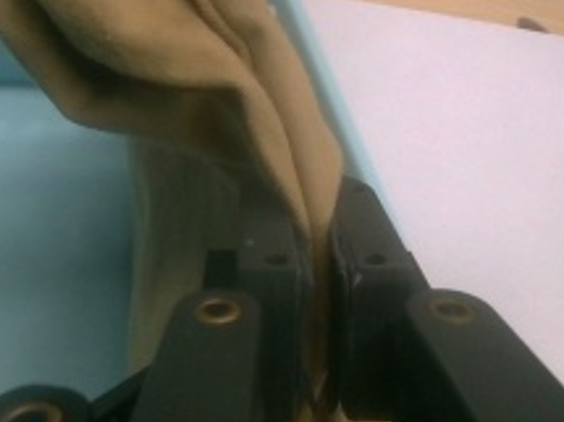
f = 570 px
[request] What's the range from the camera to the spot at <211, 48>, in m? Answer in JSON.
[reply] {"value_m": 0.089}
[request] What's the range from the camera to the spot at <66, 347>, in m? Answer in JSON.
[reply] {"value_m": 0.204}
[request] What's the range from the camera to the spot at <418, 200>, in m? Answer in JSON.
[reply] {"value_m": 0.333}
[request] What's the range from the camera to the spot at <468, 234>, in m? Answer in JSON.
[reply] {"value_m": 0.338}
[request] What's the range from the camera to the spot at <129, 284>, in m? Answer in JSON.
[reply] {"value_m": 0.225}
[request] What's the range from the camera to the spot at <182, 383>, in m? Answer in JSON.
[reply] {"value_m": 0.059}
